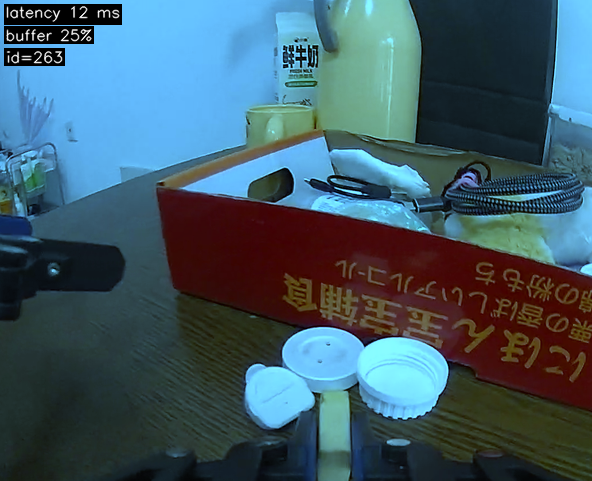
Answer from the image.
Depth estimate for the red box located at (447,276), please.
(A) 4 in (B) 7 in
(B)
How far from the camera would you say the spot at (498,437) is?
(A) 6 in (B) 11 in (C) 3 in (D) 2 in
(A)
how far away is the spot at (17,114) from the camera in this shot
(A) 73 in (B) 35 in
(A)
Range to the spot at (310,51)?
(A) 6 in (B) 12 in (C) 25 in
(C)
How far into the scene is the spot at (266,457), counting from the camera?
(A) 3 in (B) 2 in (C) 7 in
(A)
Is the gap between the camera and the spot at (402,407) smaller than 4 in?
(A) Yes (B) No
(B)
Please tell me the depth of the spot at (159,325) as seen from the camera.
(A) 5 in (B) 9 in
(B)
